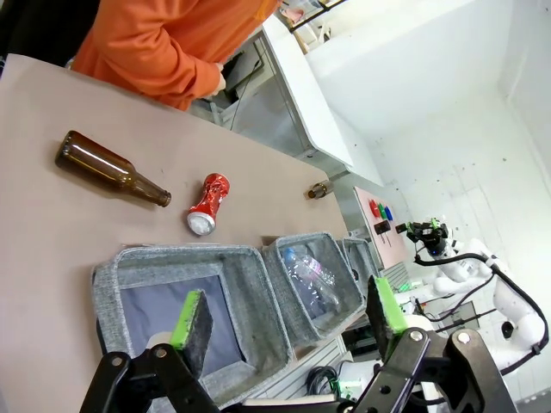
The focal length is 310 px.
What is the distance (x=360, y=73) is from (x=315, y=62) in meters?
0.408

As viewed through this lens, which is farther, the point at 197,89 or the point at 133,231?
the point at 197,89

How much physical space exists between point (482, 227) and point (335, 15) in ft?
8.881

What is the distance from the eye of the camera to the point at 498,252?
8.903 ft

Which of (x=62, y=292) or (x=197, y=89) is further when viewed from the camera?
(x=197, y=89)

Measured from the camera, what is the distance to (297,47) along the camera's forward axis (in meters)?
2.107

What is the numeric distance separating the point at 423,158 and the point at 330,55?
1775mm

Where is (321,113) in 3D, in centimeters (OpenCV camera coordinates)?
(27.4, -58.2, 178.7)

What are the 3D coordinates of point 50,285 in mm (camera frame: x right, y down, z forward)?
(-270, 89, 299)

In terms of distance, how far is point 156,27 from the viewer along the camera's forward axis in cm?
41.3

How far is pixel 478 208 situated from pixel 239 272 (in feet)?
10.766

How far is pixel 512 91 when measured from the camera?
2618 mm

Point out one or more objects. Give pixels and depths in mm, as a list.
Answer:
- red can [209,203]: 550 mm

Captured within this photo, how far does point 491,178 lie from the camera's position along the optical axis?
2856 mm

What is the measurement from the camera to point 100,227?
0.392 meters

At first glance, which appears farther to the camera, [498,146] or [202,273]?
[498,146]

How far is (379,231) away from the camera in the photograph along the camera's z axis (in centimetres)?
222.9

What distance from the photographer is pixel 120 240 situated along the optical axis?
0.415m
